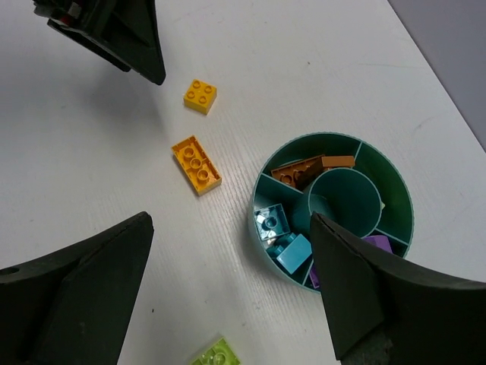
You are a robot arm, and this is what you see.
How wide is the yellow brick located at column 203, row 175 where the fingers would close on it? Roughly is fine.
Approx. 3 cm

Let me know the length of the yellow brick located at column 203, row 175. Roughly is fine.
Approx. 7 cm

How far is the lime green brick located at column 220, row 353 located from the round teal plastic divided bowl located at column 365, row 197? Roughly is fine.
Approx. 21 cm

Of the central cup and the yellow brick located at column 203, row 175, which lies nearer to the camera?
The central cup

